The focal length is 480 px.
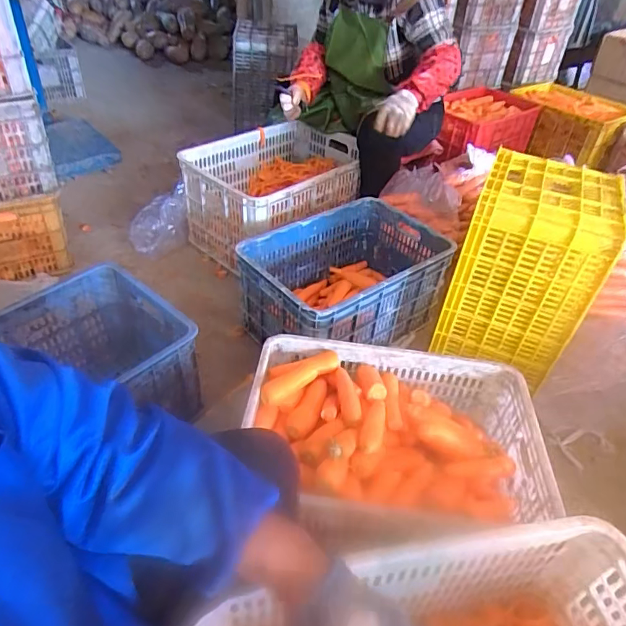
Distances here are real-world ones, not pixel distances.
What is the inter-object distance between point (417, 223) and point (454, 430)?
75.0 cm

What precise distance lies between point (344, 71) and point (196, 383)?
1.395 meters

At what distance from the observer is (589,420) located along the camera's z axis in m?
1.227

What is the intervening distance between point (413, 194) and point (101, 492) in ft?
4.968

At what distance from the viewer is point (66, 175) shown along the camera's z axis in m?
2.016

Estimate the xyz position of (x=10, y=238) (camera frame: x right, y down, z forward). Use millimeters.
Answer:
(-935, -231, 1474)

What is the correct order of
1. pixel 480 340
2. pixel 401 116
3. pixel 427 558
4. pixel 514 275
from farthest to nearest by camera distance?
pixel 401 116 > pixel 480 340 > pixel 514 275 > pixel 427 558

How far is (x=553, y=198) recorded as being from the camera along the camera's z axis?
3.480 ft

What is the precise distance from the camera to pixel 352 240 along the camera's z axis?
1582 mm

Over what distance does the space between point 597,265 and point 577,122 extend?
173.7 centimetres

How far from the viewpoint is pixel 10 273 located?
5.000ft

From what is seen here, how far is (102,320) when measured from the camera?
1238 mm

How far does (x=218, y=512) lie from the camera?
1.224 feet

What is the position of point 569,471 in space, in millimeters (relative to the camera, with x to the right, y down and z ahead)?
(619, 381, 1149)

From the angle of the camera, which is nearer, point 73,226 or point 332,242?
point 332,242

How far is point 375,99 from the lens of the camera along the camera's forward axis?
172.2 centimetres

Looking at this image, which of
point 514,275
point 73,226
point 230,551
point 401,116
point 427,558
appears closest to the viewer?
point 230,551

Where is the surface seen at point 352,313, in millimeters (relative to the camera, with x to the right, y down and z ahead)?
(98, 2, 1169)

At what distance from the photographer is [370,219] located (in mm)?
1525

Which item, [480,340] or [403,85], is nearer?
[480,340]

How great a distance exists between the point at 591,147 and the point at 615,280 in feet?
3.992

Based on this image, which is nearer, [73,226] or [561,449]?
[561,449]

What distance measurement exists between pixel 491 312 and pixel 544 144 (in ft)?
5.831
